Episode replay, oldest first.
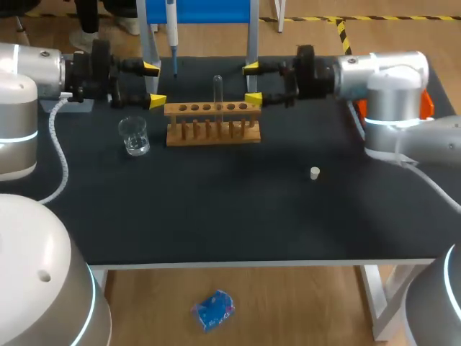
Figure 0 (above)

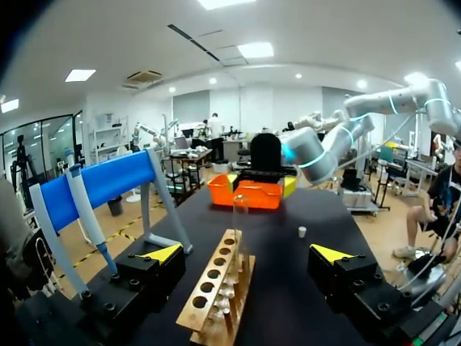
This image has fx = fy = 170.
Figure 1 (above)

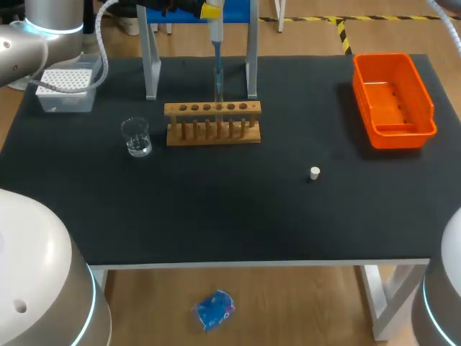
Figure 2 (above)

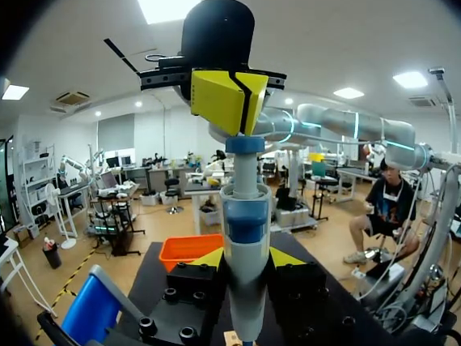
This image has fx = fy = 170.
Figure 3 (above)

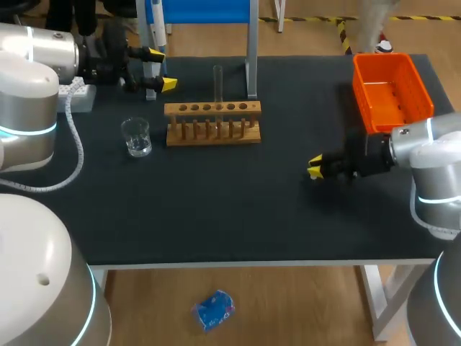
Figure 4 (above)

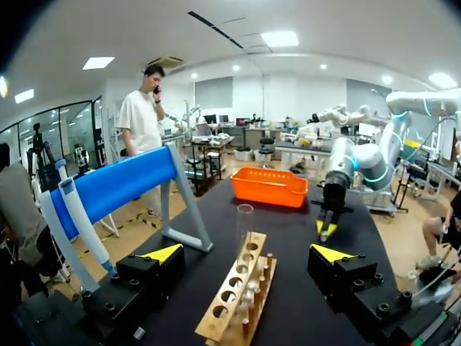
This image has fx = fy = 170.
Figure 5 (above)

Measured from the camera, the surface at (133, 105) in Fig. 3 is 402 centimeters away.
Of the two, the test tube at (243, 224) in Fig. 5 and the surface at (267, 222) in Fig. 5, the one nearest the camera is the test tube at (243, 224) in Fig. 5.
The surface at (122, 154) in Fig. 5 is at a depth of 260 centimeters.
